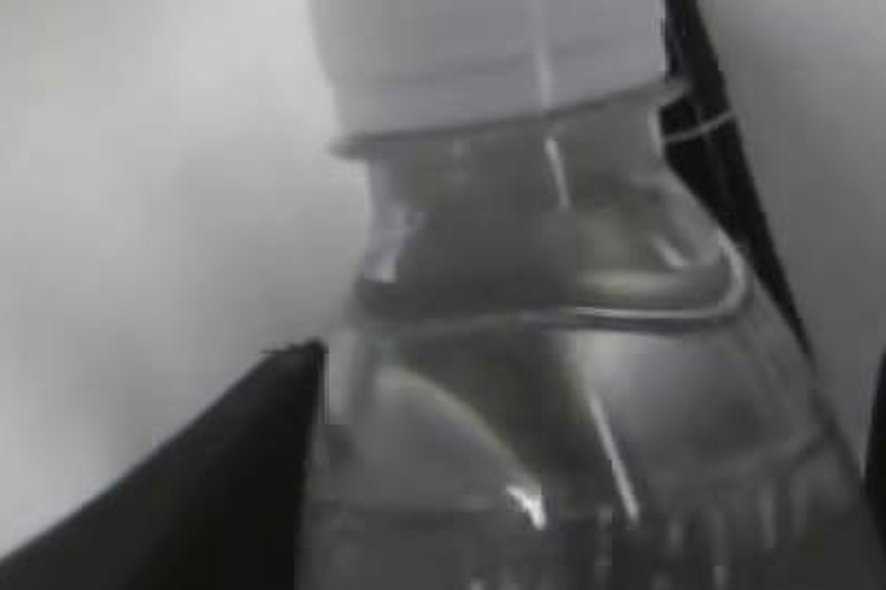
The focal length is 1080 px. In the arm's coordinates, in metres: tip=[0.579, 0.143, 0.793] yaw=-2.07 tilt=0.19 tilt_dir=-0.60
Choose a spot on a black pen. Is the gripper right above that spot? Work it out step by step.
Black pen: at (716, 151)
Spot straight below the gripper: (601, 456)
Gap right in the picture ≈ 0.015 m
Gap up in the picture ≈ 0.032 m
Picture right, in the arm's axes = (cos(yaw), sin(yaw)) = (cos(-2.07), sin(-2.07)) = (-0.479, -0.878)
Picture up, in the arm's axes = (-sin(yaw), cos(yaw)) = (0.878, -0.479)
Move = gap right × picture right + gap up × picture up = 0.015 × (-0.479, -0.878) + 0.032 × (0.878, -0.479) = (0.021, -0.028) m
Goal = tip + move = (0.579, 0.143) + (0.021, -0.028) = (0.600, 0.115) m
Distance to move = √(0.021² + (-0.028)²) = 0.035 m
Lined up (within 0.02 m)? 0.035 ≥ 0.02, so no
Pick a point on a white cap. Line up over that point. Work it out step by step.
White cap: at (478, 12)
Spot straight below the gripper: (601, 456)
Gap right in the picture ≈ -0.012 m
Gap up in the picture ≈ 0.049 m
Picture right, in the arm's axes = (cos(yaw), sin(yaw)) = (cos(-2.07), sin(-2.07)) = (-0.479, -0.878)
Picture up, in the arm's axes = (-sin(yaw), cos(yaw)) = (0.878, -0.479)
Move = gap right × picture right + gap up × picture up = -0.012 × (-0.479, -0.878) + 0.049 × (0.878, -0.479) = (0.049, -0.013) m
Goal = tip + move = (0.579, 0.143) + (0.049, -0.013) = (0.628, 0.130) m
Distance to move = √(0.049² + (-0.013)²) = 0.051 m
Lined up already (within 0.02 m)? 0.051 ≥ 0.02, so no
